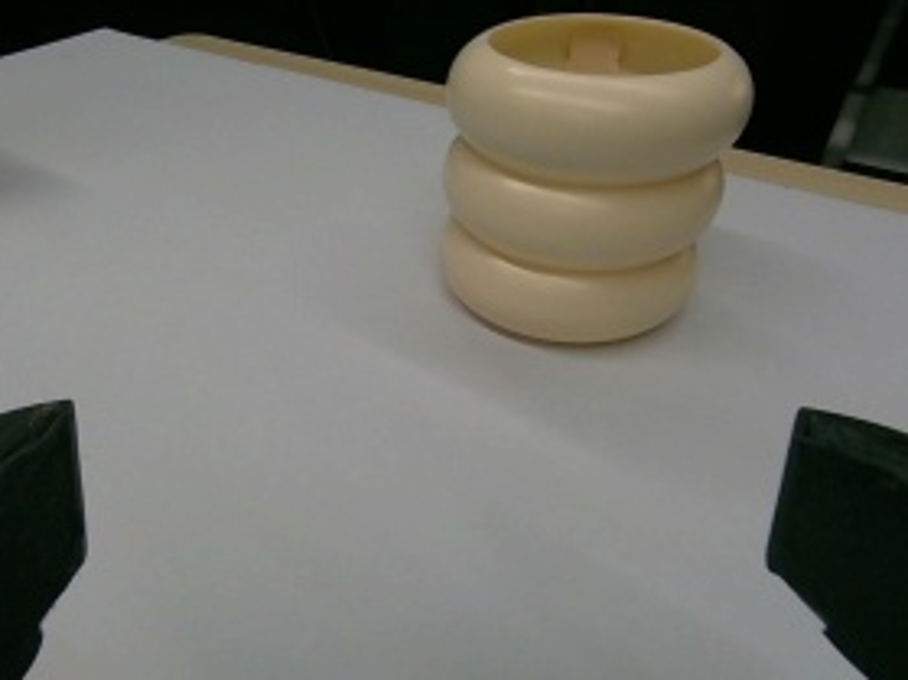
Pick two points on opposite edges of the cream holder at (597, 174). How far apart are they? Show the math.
True span ≈ 9.7 cm
Opposite edges: (444, 174), (723, 183)
Apparent span = √((723 − 444)² + (183 − 174)²) = 279 px
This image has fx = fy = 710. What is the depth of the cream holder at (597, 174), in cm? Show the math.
Depth = focal length × true span / apparent span = 710 × 9.7 / 279 = 24.7 cm
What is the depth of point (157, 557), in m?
0.20
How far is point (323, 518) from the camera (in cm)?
21.2
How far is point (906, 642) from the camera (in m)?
0.07
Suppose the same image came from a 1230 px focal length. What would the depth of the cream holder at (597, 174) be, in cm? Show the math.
Depth = focal length × true span / apparent span = 1230 × 9.7 / 279 = 42.8 cm
